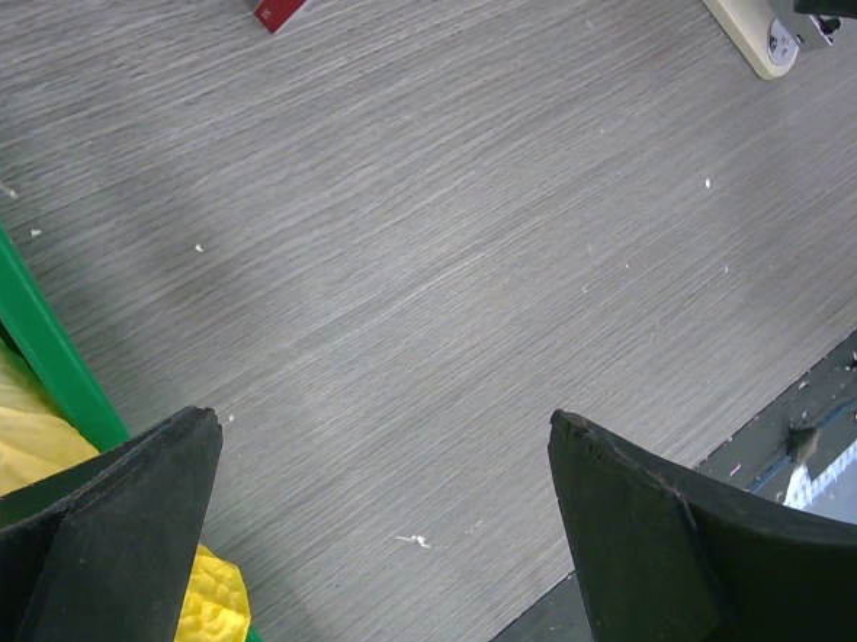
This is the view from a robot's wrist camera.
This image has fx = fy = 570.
How much approach distance remains between the fingertips and the green tray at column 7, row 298 in inches? Number only.
1.0
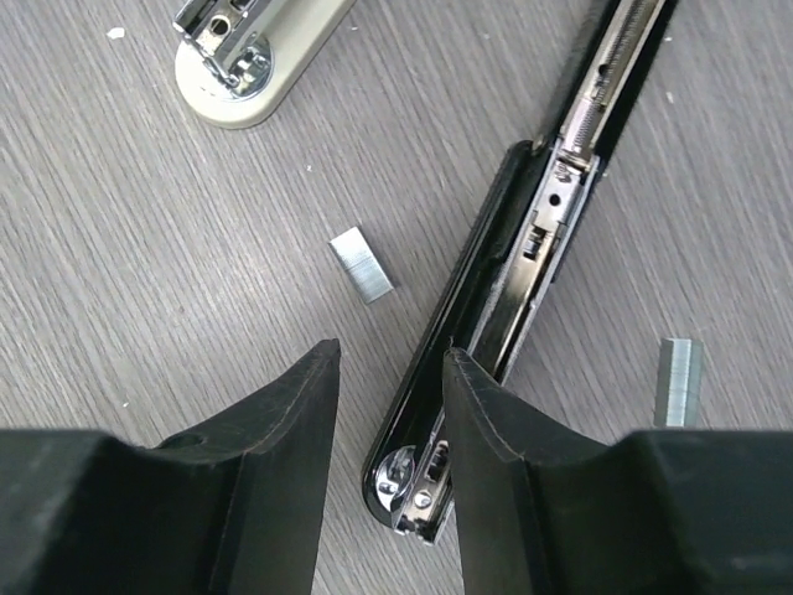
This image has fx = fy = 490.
How much approach distance remains between the fingertips and the silver staple strip at column 351, row 248 in inches? Number only.
1.9
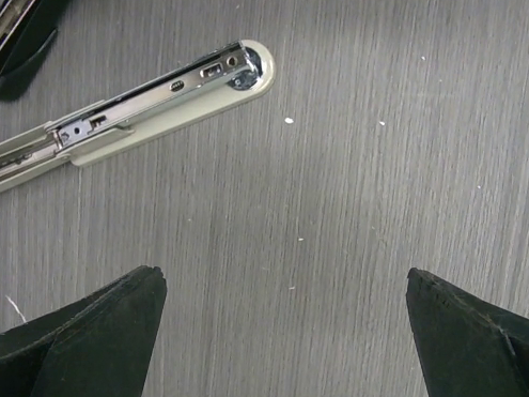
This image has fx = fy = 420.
How much approach distance remains between the fingertips and the black stapler at column 4, row 63 in inches? Number only.
6.5
